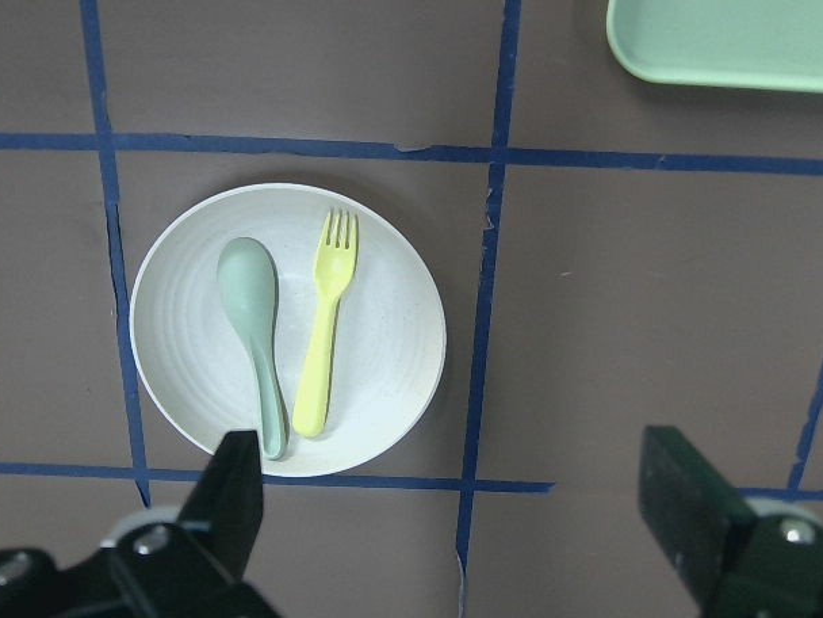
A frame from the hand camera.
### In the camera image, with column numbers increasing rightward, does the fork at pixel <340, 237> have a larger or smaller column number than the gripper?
Smaller

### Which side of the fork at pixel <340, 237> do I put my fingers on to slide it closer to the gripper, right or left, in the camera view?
Left

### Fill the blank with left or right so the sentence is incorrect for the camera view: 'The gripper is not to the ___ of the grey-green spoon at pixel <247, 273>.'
Right

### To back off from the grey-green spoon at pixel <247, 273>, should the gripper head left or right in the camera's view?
Right

